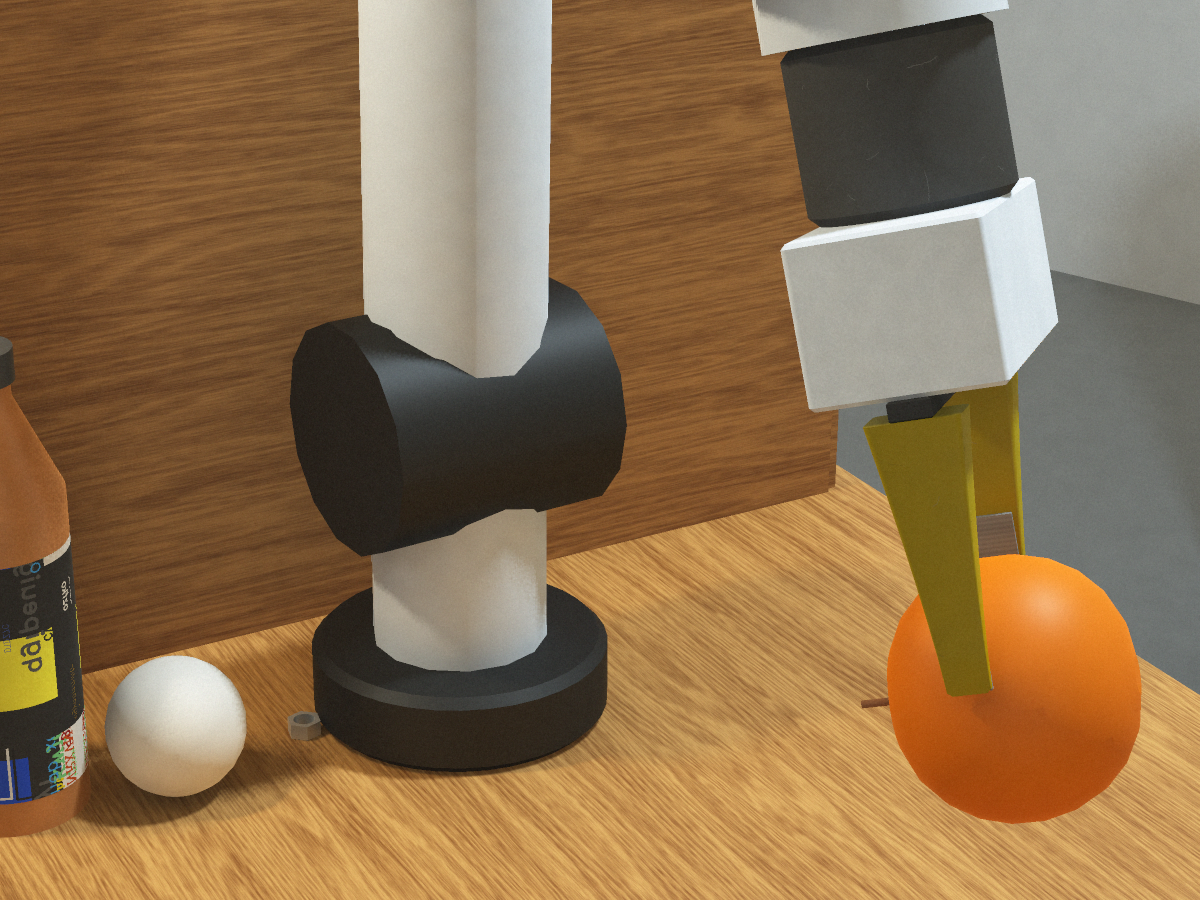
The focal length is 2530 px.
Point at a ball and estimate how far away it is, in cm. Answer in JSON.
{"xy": [175, 726], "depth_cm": 99.5}
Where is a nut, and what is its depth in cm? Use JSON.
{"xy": [304, 725], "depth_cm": 106.8}
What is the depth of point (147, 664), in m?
1.02
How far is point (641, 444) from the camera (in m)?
1.24
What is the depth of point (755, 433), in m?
1.28
